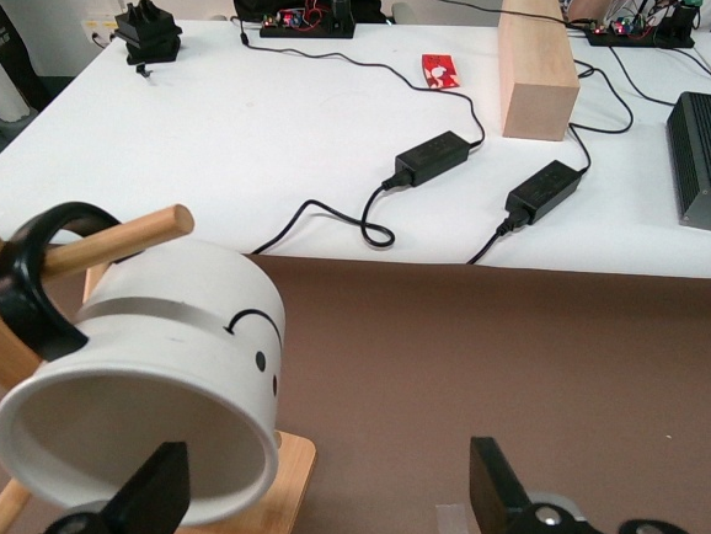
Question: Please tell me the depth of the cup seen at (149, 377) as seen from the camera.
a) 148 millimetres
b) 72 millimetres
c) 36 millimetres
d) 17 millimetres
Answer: a

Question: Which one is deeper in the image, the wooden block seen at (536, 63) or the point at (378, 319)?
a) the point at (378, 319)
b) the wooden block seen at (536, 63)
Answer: b

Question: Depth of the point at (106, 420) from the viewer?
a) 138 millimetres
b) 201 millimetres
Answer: b

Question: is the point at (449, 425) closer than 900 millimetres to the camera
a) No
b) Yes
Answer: b

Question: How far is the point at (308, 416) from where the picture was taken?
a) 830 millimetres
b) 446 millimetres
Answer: b

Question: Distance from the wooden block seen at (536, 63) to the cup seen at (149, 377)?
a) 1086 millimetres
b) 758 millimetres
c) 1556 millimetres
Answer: b

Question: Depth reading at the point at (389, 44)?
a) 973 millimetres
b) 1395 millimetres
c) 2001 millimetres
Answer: a

